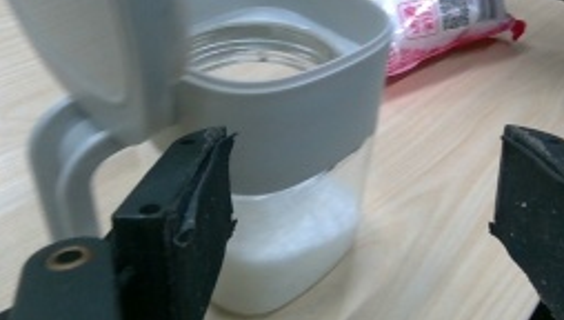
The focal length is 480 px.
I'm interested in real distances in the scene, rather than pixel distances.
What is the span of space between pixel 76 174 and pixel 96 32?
44mm

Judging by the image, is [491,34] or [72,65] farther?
[491,34]

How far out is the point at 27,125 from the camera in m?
0.270

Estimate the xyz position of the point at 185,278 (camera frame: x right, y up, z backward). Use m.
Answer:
(-0.014, -0.017, -0.074)

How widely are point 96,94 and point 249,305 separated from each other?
103mm

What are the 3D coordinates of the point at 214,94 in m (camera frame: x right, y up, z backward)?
(-0.016, 0.016, -0.118)

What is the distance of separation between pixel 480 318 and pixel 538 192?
0.121 m

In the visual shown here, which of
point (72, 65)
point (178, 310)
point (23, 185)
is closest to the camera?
point (178, 310)

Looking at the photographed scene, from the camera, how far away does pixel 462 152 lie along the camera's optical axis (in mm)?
258

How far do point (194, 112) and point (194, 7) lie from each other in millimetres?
65

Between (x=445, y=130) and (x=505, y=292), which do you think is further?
(x=445, y=130)

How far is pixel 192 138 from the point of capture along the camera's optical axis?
0.095 metres

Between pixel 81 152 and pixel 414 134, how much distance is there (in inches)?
7.63

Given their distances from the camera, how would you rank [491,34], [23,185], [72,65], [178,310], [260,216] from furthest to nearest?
[491,34] > [23,185] > [260,216] > [72,65] > [178,310]

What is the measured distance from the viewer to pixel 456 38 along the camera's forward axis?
0.319m

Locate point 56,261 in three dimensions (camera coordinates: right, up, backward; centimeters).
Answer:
(-3.1, -1.4, -7.0)

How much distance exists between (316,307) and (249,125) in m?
0.096

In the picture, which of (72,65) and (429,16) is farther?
(429,16)

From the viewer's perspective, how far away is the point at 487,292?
19.4cm

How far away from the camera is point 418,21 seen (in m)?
0.302

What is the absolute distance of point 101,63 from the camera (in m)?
0.098

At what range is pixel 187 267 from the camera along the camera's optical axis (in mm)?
74

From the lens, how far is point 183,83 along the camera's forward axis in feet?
0.394
